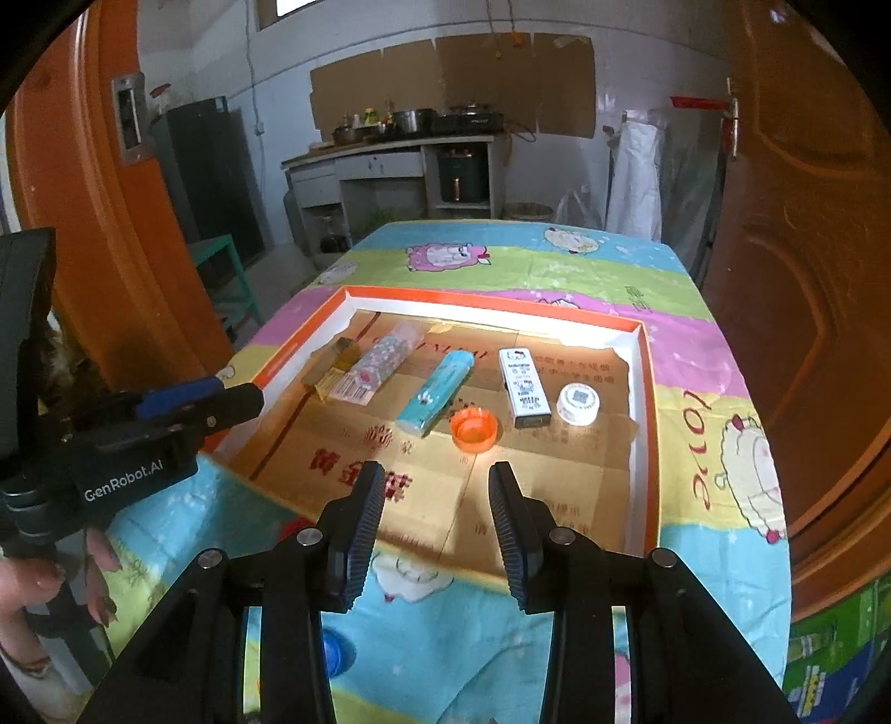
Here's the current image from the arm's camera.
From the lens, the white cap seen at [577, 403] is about 22.2cm away.
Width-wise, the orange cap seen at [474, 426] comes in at 3.0cm.
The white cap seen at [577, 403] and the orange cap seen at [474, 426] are 7.2cm apart.
